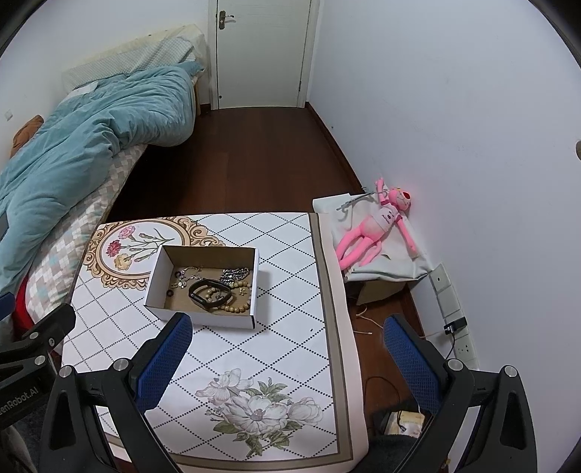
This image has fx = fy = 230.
What is the depth value of the spot at pixel (229, 194), in inches? Roughly is fine.
Roughly 47 in.

What's the distance from my viewpoint to the spot at pixel (399, 406), in inches? Roughly is fine.
Looks like 25 in.

In this picture, how far from the camera is the pink plush toy near (379, 227), in inches? Roughly is fine.
Roughly 32 in.

whats closer to the camera the spot at pixel (435, 358) or the spot at pixel (174, 205)
That's the spot at pixel (435, 358).

is the spot at pixel (290, 407) closer than 5 in to the camera
Write 1 for yes and 0 for no.
0

What distance separates the spot at pixel (290, 328) from the camera, in inches? Roughly is fine.
Approximately 15 in.

Distance between the spot at pixel (399, 406) and the spot at pixel (435, 358) please
Answer in inches. Roughly is fine.
Straight line: 35 in.

